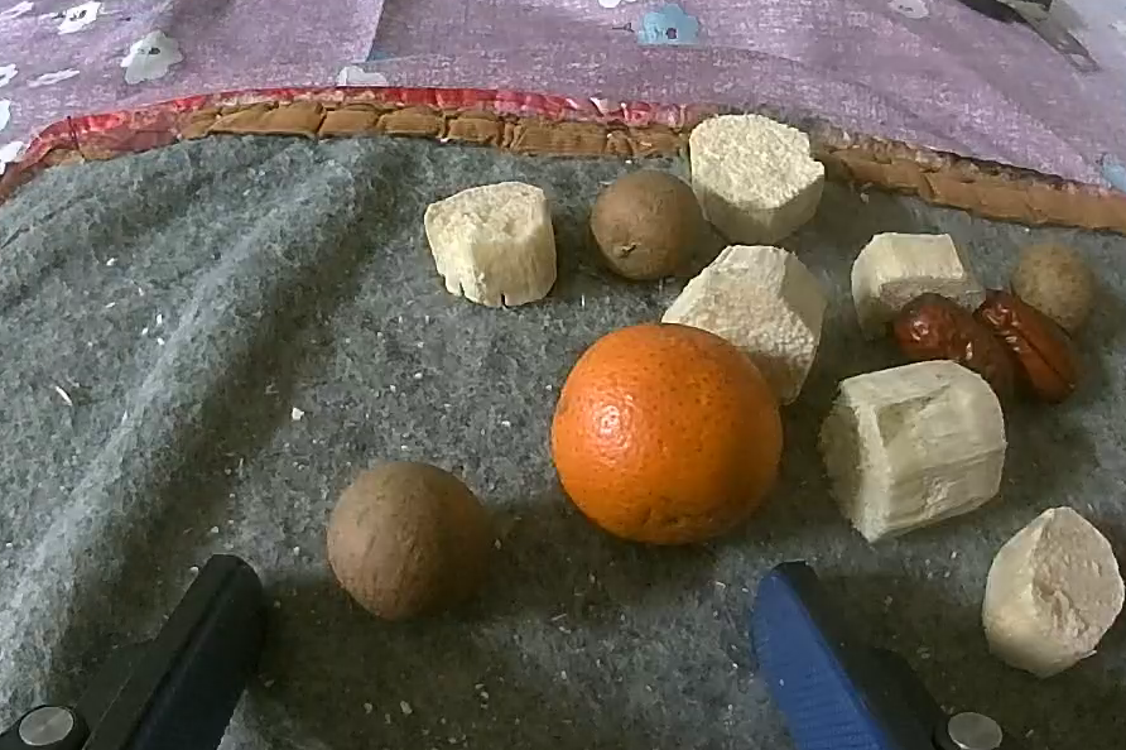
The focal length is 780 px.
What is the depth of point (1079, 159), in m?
0.190
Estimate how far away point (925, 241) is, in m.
0.139
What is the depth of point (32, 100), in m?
0.217
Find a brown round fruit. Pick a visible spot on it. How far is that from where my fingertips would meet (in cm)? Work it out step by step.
Where the fingertips would meet: pixel (505, 585), depth ≈ 13.1 cm
Brown round fruit: pixel (407, 529), depth ≈ 10.1 cm
Ahead = object depth − fingertip depth = 10.1 − 13.1 = -3.0 cm
Right of the fingertips ≈ -1.3 cm
Down from the fingertips ≈ -1.5 cm
Straight-line distance = √(ahead² + right² + down²) = √((-3.0)² + (-1.3)² + (-1.5)²) = 3.6 cm
